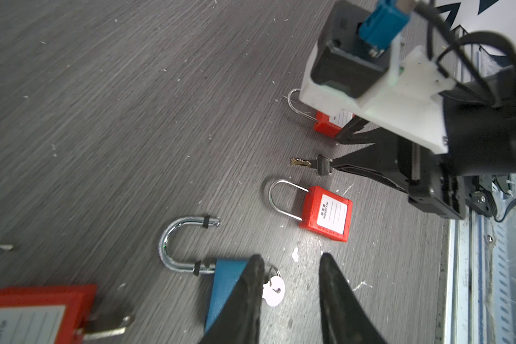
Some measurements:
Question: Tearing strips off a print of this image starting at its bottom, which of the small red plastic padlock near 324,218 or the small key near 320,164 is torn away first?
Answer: the small red plastic padlock

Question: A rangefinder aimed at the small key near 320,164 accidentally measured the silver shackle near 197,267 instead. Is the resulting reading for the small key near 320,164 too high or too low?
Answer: too low

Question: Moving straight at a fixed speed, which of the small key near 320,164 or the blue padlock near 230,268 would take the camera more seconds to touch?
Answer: the small key

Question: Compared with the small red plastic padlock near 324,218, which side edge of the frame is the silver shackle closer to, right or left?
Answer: left

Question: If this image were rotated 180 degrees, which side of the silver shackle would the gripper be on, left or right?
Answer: left

